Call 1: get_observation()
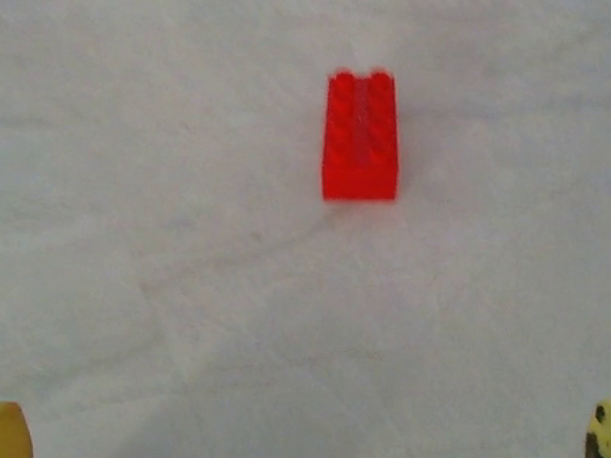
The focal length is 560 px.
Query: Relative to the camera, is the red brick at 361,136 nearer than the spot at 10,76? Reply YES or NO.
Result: YES.
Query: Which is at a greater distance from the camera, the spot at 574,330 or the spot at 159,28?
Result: The spot at 159,28.
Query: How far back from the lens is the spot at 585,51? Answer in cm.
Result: 29.9 cm.
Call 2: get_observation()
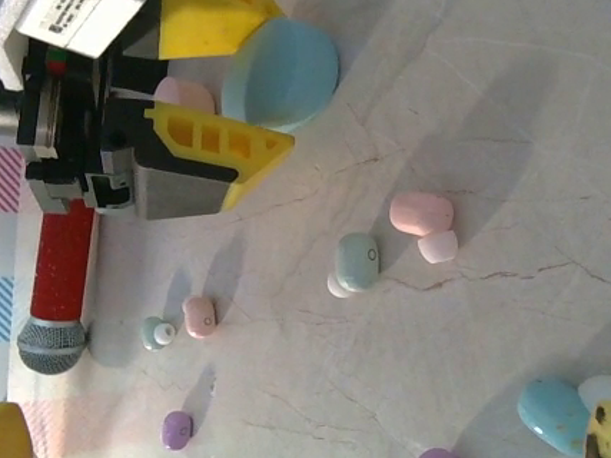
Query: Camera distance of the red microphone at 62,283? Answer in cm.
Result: 43.2 cm.
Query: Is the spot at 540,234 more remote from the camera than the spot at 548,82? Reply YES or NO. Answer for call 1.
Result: NO.
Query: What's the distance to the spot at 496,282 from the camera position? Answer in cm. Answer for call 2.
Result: 16.9 cm.
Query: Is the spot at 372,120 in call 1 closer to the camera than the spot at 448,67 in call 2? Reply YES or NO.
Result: NO.
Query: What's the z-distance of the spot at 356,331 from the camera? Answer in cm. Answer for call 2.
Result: 21.5 cm.
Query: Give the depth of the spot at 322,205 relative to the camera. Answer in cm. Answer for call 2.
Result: 23.5 cm.
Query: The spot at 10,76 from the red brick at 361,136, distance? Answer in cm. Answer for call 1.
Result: 21.1 cm.
